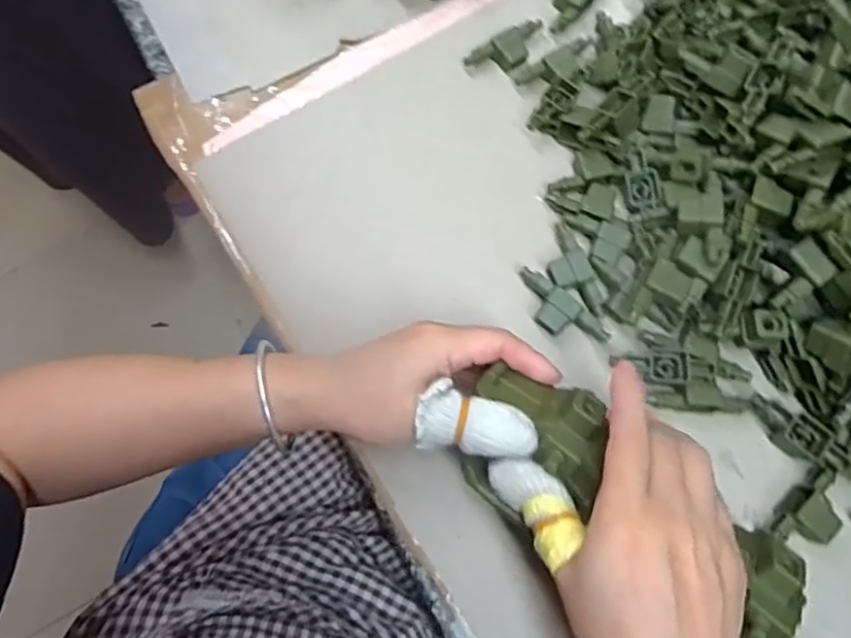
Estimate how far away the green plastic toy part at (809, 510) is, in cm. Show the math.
Opposite edges: (815, 465), (816, 544)
Real size ≈ 4.6 cm
Apparent size = √((816 − 815)² + (544 − 465)²) = 79 px
Focal length ≈ 630 px
Depth = focal length × real size / apparent size = 630 × 4.6 / 79 = 36.7 cm
